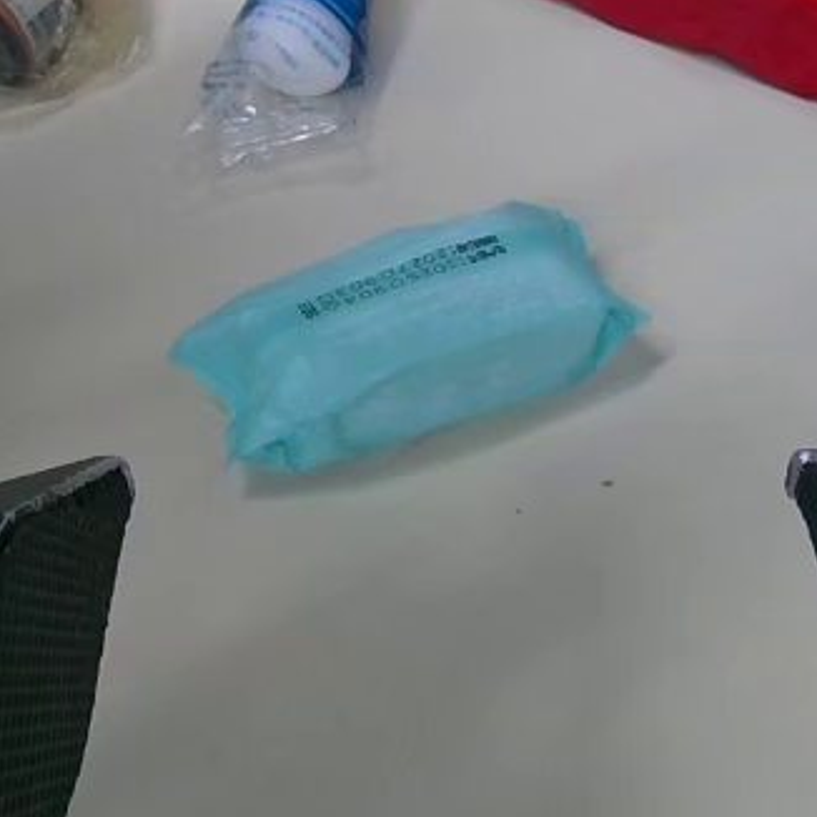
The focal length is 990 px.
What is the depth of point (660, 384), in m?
0.207
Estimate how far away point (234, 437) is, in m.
0.192
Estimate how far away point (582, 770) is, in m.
0.153
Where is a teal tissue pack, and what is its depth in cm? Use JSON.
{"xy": [437, 324], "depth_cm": 20.0}
